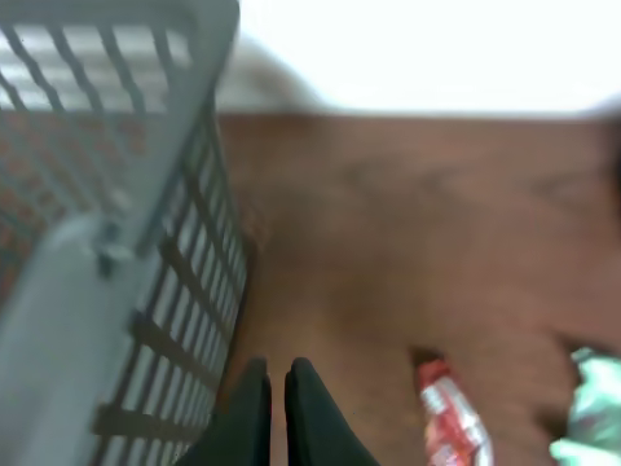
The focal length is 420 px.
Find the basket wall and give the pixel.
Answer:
(168, 298)

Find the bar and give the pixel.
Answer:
(450, 414)

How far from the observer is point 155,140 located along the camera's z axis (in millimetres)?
152

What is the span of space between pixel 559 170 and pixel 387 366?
0.272m

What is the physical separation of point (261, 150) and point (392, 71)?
165mm

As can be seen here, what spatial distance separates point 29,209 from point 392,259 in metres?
0.365

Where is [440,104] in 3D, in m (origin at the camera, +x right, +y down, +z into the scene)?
(0.144, -0.145, 0.485)

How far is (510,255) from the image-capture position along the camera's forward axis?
16.11 inches

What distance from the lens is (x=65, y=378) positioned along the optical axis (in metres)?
0.355

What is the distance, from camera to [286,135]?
0.496 meters

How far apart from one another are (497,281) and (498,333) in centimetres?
4.8

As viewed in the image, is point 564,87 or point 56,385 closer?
point 56,385

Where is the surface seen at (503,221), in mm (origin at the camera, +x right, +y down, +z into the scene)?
(187, -11, 426)

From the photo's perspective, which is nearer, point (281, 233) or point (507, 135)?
point (281, 233)

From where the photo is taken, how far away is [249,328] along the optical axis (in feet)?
1.277

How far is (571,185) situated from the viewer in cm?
44.1

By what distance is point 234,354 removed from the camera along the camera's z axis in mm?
378

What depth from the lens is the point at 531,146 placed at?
0.466 m

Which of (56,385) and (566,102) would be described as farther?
(566,102)
